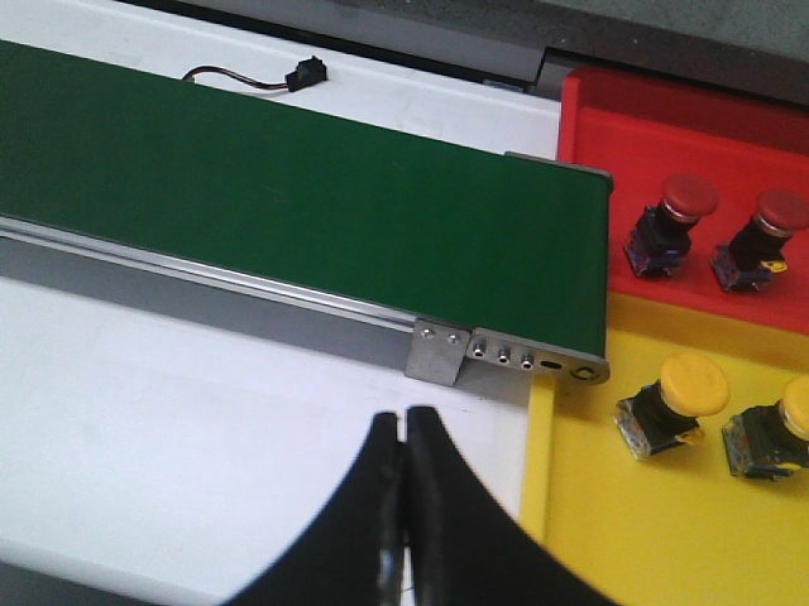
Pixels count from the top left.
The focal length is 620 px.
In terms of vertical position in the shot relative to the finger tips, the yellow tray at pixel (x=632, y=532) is further down.
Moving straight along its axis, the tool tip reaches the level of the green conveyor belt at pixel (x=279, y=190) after 29.7cm.
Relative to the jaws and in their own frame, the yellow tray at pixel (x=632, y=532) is 12.9cm right, 18.7cm down and 19.2cm forward.
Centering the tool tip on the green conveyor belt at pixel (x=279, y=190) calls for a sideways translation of 8.2cm left.
